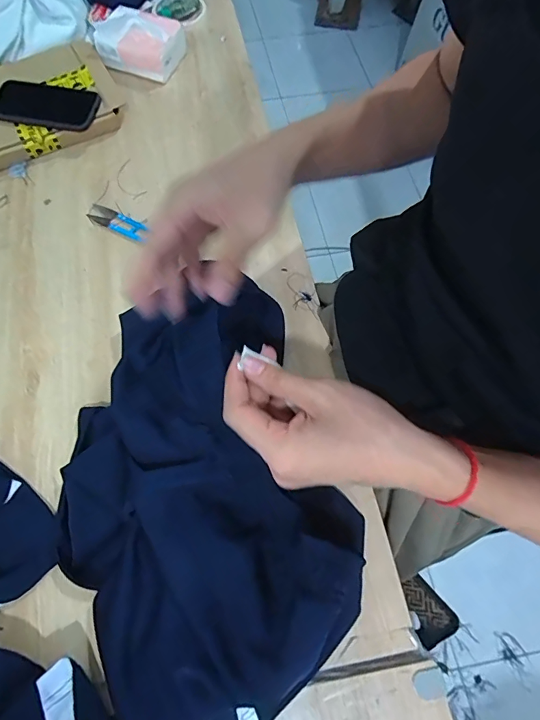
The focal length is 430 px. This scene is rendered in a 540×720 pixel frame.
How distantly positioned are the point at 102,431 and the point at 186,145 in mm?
438

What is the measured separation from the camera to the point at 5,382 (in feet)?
1.58

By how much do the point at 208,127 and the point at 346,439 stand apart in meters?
0.56

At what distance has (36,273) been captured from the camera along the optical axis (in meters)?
0.54

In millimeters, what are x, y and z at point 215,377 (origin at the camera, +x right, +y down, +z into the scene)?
(-60, 17, 465)

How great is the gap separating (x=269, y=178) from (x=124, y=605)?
1.286ft

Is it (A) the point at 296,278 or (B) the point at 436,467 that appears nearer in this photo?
(B) the point at 436,467

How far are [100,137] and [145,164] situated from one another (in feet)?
0.32

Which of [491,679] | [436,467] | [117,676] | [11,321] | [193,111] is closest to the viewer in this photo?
[436,467]

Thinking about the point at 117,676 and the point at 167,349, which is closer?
the point at 117,676

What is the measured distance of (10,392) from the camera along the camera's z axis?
0.48 meters

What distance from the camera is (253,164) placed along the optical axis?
1.128 ft

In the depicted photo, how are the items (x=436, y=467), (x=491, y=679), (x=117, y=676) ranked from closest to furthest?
(x=436, y=467)
(x=117, y=676)
(x=491, y=679)

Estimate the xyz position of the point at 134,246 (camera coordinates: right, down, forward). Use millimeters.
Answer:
(-183, -153, 551)

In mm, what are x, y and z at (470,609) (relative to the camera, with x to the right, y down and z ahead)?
(523, 653, 1227)

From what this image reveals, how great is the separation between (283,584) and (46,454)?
0.916 ft

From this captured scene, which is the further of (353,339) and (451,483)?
(353,339)

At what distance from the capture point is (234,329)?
48.3 centimetres

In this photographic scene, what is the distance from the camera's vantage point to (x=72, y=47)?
0.65 meters

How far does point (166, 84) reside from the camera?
0.66 meters

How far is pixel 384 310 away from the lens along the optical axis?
0.43m

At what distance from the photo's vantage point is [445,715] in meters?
0.41

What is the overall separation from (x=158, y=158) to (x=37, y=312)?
28.3cm
